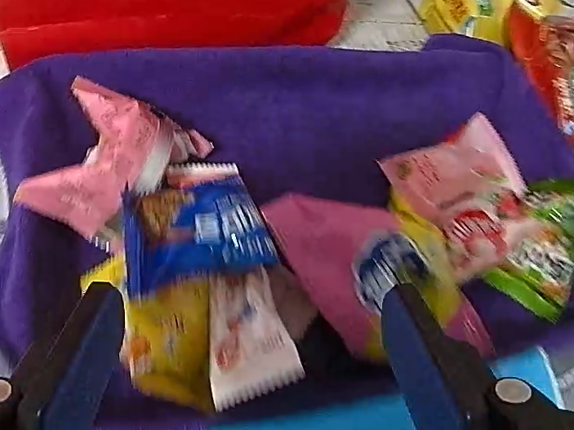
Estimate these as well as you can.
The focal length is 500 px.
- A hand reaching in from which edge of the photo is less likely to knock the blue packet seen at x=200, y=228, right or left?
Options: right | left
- right
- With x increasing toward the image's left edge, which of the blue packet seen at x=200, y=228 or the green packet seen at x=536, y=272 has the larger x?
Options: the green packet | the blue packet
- the blue packet
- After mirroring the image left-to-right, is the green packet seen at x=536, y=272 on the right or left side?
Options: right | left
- left
